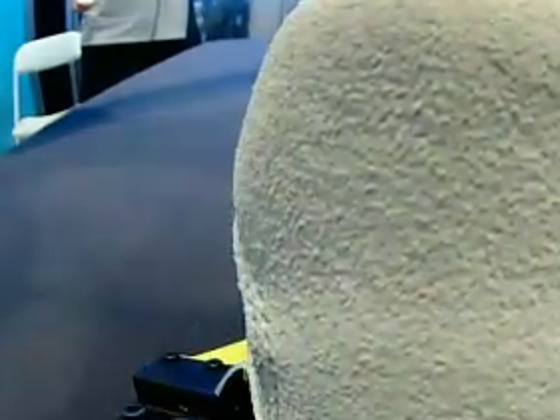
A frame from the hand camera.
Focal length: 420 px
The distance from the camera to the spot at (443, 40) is 0.045 m.
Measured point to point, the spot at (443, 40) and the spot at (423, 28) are 0.003 m apart.
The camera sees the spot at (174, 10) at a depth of 1.288 m.
